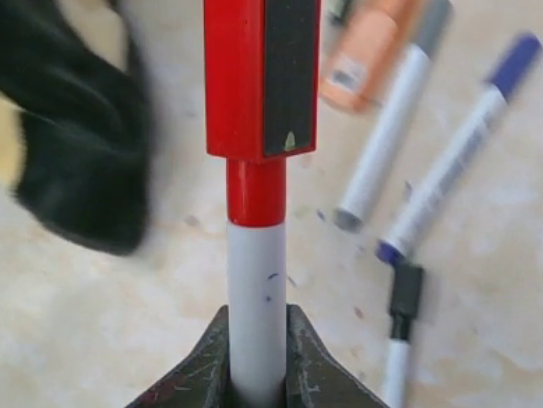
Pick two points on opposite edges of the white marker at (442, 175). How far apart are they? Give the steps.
Physical size ~ 12.5 cm
Endpoints: (386, 262), (534, 36)
Apparent size = sqrt((534 - 386)**2 + (262 - 36)**2) = 270 px
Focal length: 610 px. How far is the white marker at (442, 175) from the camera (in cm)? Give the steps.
Distance from the camera = focal length * physical size / apparent size = 610 * 12.5 / 270 = 28.2 cm
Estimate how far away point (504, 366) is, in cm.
25.6
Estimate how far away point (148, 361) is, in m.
0.290
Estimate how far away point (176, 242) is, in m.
0.301
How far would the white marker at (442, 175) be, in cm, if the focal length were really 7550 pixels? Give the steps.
Distance from the camera = focal length * physical size / apparent size = 7550 * 12.5 / 270 = 349.5 cm
